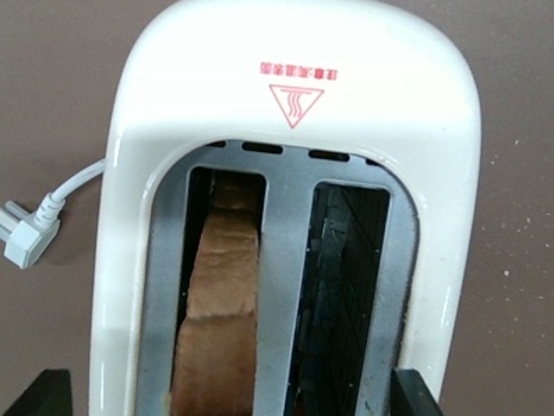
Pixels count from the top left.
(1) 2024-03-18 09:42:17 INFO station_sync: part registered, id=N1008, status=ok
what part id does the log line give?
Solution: N1008
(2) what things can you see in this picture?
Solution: toaster, bread, power plug, brown surface
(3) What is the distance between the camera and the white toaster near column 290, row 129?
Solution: Approximately 17.1cm.
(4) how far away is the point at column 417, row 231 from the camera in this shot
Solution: Approximately 18.0cm.
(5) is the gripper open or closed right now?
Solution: open
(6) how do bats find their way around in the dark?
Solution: many bats use echolocation, making high-pitched sounds and listening for the echoes.
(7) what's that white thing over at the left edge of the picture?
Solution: a power plug on a cord
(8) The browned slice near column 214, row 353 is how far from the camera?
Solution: Approximately 13.2cm.
